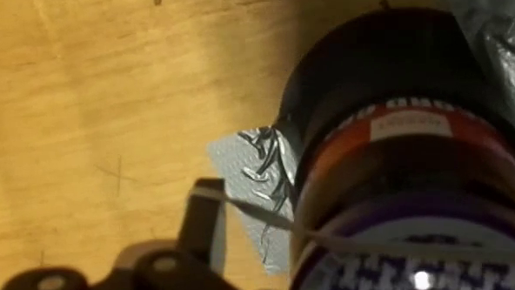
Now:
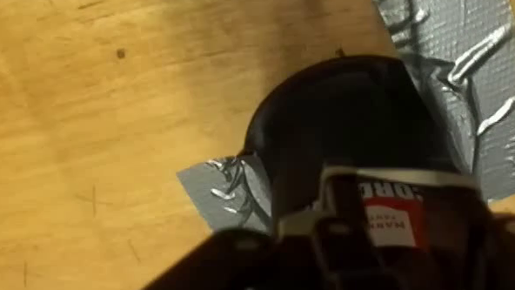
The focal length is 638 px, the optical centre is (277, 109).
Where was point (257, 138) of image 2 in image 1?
[293, 101]
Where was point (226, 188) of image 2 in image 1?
[259, 167]
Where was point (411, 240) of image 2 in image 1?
moved
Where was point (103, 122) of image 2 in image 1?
[134, 80]
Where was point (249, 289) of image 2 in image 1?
on the gripper
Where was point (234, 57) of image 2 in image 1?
[272, 6]
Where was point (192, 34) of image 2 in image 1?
out of view
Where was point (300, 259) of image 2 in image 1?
on the gripper
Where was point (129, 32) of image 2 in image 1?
out of view
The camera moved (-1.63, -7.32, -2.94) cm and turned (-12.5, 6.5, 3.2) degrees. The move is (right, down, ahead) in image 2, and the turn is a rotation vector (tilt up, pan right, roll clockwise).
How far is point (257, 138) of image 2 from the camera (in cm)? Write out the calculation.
Match in image 1: (293, 101)
Lens distortion: small
Corrected for the turn = (293, 101) rotated by (12.5, -6.5, -3.2) degrees = (215, -40)
Disparity in y = -40 - 138 = -178 px
Pixels from centre = -40 - 109 = -149 px
Depth = (focal length × move down - pixels from centre × move ahead) / disparity = (638 × (-7.32) - (-149) × (-2.94)) / (-178) = (-4670.16 - 438.06) / (-178) = -5108.22 / (-178) = 28.7 cm
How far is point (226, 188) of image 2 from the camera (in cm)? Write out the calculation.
Match in image 1: (259, 167)
Lens distortion: small
Corrected for the turn = (259, 167) rotated by (12.5, -6.5, -3.2) degrees = (185, 30)
Disparity in y = 30 - 188 = -158 px
Pixels from centre = 30 - 109 = -79 px
Depth = (focal length × move down - pixels from centre × move ahead) / disparity = (638 × (-7.32) - (-79) × (-2.94)) / (-158) = (-4670.16 - 232.26) / (-158) = -4902.42 / (-158) = 31.0 cm
